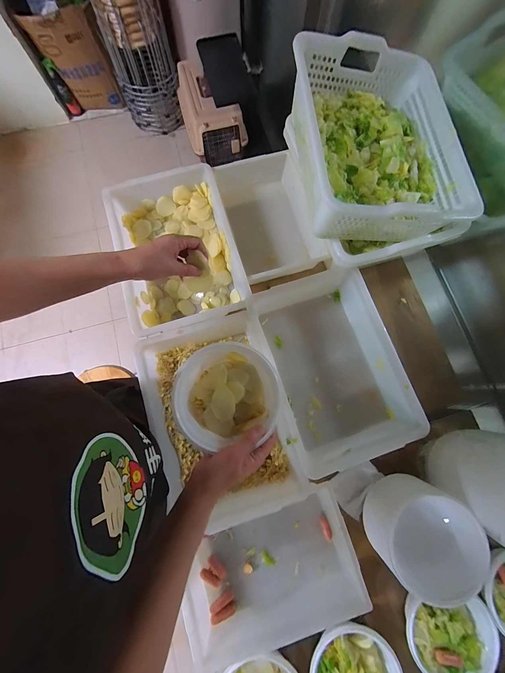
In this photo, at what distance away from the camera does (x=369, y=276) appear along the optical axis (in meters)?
0.715

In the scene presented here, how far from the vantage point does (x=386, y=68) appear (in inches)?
23.71

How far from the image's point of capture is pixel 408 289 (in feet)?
2.257

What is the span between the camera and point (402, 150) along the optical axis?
1.814 ft

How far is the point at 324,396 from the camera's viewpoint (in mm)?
630

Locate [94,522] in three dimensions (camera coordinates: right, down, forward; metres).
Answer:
(-0.122, 0.144, 0.199)

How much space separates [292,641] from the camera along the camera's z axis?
473mm

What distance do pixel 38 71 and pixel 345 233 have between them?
2.553m

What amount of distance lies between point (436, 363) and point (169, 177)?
825mm

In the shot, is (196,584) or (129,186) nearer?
(196,584)

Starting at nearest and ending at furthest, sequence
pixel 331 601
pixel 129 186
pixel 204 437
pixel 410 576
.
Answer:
pixel 204 437
pixel 410 576
pixel 331 601
pixel 129 186

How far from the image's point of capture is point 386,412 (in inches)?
23.59

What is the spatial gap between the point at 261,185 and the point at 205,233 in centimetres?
23.2

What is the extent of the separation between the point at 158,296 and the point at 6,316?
0.354 metres

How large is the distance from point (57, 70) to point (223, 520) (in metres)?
2.899

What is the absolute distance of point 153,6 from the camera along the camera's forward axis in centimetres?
167.7

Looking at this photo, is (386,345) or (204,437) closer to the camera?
(204,437)

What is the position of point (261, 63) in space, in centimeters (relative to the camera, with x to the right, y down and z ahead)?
(4.8, -141.1, 133.0)

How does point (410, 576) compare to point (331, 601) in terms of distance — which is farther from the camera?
point (331, 601)

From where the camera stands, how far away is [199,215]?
70.4 cm

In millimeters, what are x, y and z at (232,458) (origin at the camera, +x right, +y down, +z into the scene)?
(-27, 162, 342)

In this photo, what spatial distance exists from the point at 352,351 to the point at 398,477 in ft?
0.924

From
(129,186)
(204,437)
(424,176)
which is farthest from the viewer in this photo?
(129,186)
